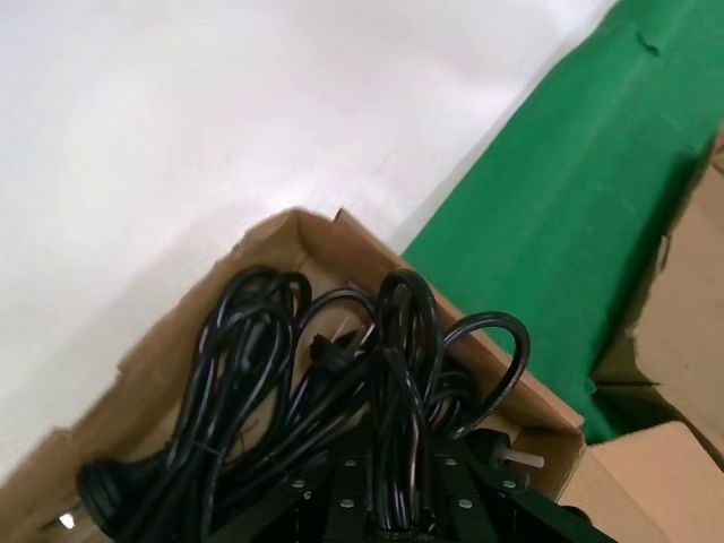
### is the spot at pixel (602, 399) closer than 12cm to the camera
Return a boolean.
False

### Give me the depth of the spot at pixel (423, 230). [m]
About 0.300m

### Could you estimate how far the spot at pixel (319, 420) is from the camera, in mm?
About 235mm

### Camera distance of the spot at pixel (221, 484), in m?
About 0.220m

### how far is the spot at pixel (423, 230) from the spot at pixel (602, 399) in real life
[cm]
About 16.7cm

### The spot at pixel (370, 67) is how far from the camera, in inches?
About 13.1in

